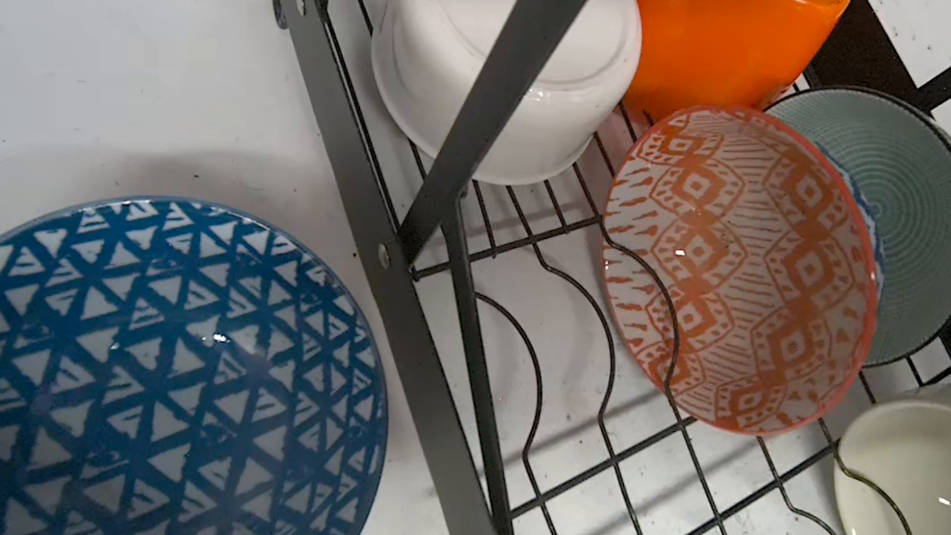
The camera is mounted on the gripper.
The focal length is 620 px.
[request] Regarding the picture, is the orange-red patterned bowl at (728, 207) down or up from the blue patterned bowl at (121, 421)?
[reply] up
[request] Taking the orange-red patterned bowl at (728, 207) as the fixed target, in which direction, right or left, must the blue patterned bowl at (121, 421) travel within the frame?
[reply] right
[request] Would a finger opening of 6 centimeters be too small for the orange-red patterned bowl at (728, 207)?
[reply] yes
